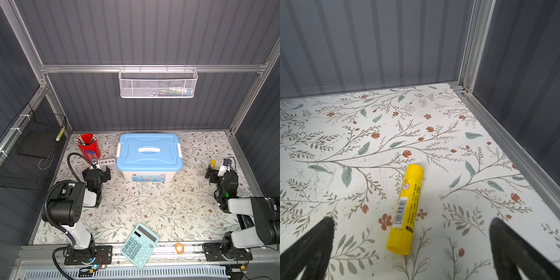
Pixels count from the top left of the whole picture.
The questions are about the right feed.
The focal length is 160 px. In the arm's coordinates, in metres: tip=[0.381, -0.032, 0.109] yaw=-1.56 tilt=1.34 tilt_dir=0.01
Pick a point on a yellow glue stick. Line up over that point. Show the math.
Yellow glue stick: pixel (407, 206)
Spot straight below the gripper: (409, 270)
Offset right in the picture: about -0.002 m
Offset up in the picture: about 0.050 m
Picture right, in the arm's axes = (cos(yaw), sin(yaw)) = (cos(-1.56), sin(-1.56)) = (0.011, -1.000)
Picture up, in the arm's axes = (-sin(yaw), cos(yaw)) = (1.000, 0.011)
Move = offset right * picture right + offset up * picture up = -0.002 * (0.011, -1.000) + 0.050 * (1.000, 0.011) = (0.050, 0.003) m
Goal = tip + move = (0.381, -0.032) + (0.050, 0.003) = (0.431, -0.029) m
Distance to move = sqrt(0.050^2 + 0.003^2) = 0.050 m
Already lined up (within 0.02 m)? 0.050 >= 0.02, so no
